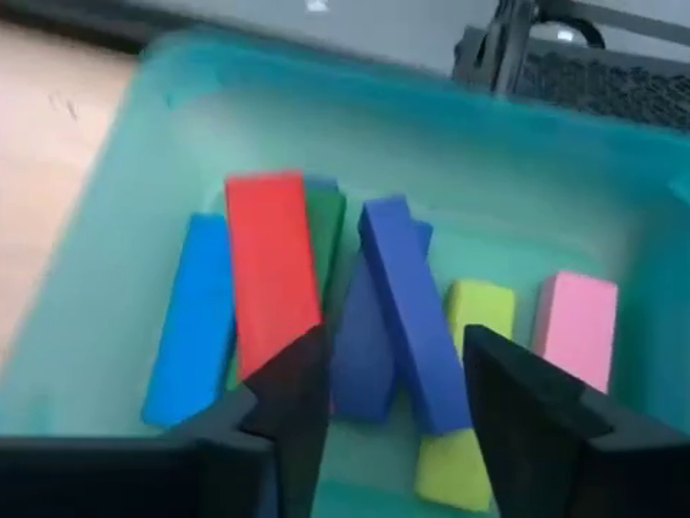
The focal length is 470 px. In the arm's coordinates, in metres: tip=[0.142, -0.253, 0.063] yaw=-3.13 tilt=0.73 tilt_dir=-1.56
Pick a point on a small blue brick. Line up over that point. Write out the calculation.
Small blue brick: pixel (361, 353)
Spot straight below the gripper: (385, 369)
Offset right in the picture ≈ -0.008 m
Offset up in the picture ≈ 0.005 m
Picture right, in the arm's axes = (cos(yaw), sin(yaw)) = (cos(-3.13), sin(-3.13)) = (-1.000, -0.012)
Picture up, in the arm's axes = (-sin(yaw), cos(yaw)) = (0.012, -1.000)
Move = offset right × picture right + offset up × picture up = -0.008 × (-1.000, -0.012) + 0.005 × (0.012, -1.000) = (0.008, -0.005) m
Target = tip + move = (0.142, -0.253) + (0.008, -0.005) = (0.150, -0.258) m
Distance to move = √(0.008² + (-0.005)²) = 0.009 m
Lined up before the move (within 0.02 m)? 0.009 < 0.02, so yes
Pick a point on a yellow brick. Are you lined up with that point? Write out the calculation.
Yellow brick: pixel (452, 476)
Spot straight below the gripper: (385, 369)
Offset right in the picture ≈ 0.021 m
Offset up in the picture ≈ -0.032 m
Picture right, in the arm's axes = (cos(yaw), sin(yaw)) = (cos(-3.13), sin(-3.13)) = (-1.000, -0.012)
Picture up, in the arm's axes = (-sin(yaw), cos(yaw)) = (0.012, -1.000)
Move = offset right × picture right + offset up × picture up = 0.021 × (-1.000, -0.012) + (-0.032) × (0.012, -1.000) = (-0.021, 0.032) m
Target = tip + move = (0.142, -0.253) + (-0.021, 0.032) = (0.121, -0.221) m
Distance to move = √((-0.021)² + 0.032²) = 0.038 m
Lined up (within 0.02 m)? 0.038 ≥ 0.02, so no
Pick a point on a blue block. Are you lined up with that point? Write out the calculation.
Blue block: pixel (429, 364)
Spot straight below the gripper: (385, 369)
Offset right in the picture ≈ 0.012 m
Offset up in the picture ≈ 0.000 m
Picture right, in the arm's axes = (cos(yaw), sin(yaw)) = (cos(-3.13), sin(-3.13)) = (-1.000, -0.012)
Picture up, in the arm's axes = (-sin(yaw), cos(yaw)) = (0.012, -1.000)
Move = offset right × picture right + offset up × picture up = 0.012 × (-1.000, -0.012) + 0.000 × (0.012, -1.000) = (-0.012, 0.000) m
Target = tip + move = (0.142, -0.253) + (-0.012, 0.000) = (0.130, -0.253) m
Distance to move = √((-0.012)² + 0.000²) = 0.012 m
Lined up (within 0.02 m)? 0.012 < 0.02, so yes
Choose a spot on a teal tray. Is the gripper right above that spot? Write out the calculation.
Teal tray: pixel (549, 189)
Spot straight below the gripper: (385, 369)
Offset right in the picture ≈ 0.066 m
Offset up in the picture ≈ 0.069 m
Picture right, in the arm's axes = (cos(yaw), sin(yaw)) = (cos(-3.13), sin(-3.13)) = (-1.000, -0.012)
Picture up, in the arm's axes = (-sin(yaw), cos(yaw)) = (0.012, -1.000)
Move = offset right × picture right + offset up × picture up = 0.066 × (-1.000, -0.012) + 0.069 × (0.012, -1.000) = (-0.065, -0.070) m
Target = tip + move = (0.142, -0.253) + (-0.065, -0.070) = (0.077, -0.323) m
Distance to move = √((-0.065)² + (-0.070)²) = 0.096 m
Lined up (within 0.02 m)? 0.096 ≥ 0.02, so no
